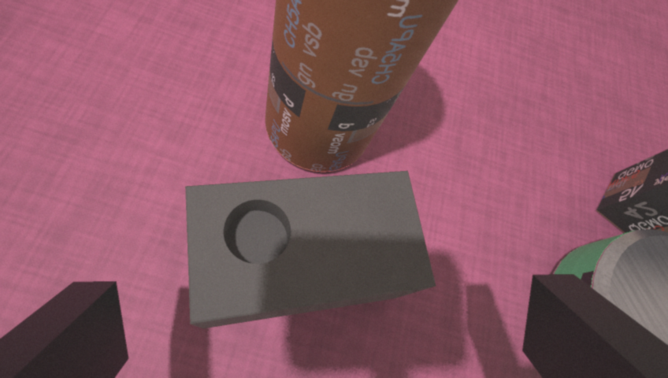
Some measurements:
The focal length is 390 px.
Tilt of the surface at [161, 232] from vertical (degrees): 90
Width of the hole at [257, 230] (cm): 2.2
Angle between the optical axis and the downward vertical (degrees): 25
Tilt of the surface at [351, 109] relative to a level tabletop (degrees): 90
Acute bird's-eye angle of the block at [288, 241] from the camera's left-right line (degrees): 9
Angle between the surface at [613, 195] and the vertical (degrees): 0
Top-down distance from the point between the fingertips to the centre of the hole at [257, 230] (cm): 3.4
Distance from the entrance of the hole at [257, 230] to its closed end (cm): 1.2
